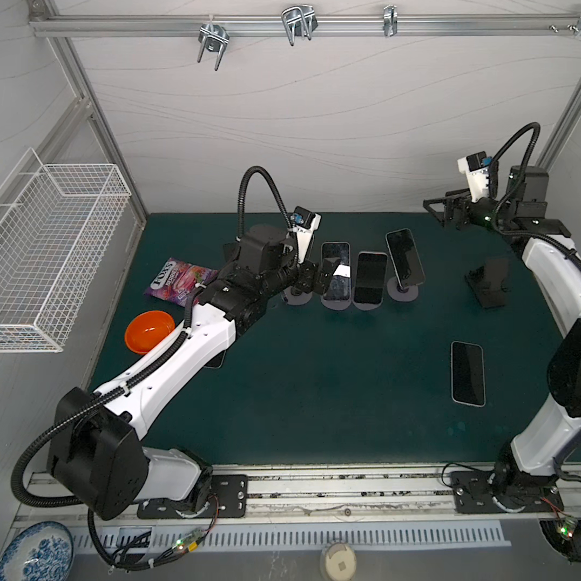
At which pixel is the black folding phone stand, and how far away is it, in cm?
(238, 250), 59.1 cm
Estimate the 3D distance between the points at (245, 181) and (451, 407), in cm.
67.8
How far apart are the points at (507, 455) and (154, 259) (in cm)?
95.6
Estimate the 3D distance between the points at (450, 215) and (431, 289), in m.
0.336
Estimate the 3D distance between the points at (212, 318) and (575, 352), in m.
0.469
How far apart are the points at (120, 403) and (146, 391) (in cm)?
2.7
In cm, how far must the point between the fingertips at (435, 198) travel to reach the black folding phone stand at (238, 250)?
48.3
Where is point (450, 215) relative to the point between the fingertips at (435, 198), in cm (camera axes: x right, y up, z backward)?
0.4, -4.5, 8.5
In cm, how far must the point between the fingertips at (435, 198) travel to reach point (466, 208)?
10.5
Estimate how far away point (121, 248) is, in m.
1.166
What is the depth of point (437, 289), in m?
1.069
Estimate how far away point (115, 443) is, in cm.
39.5
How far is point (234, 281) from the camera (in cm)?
61.2
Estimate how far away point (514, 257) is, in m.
0.670
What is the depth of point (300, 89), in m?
0.952
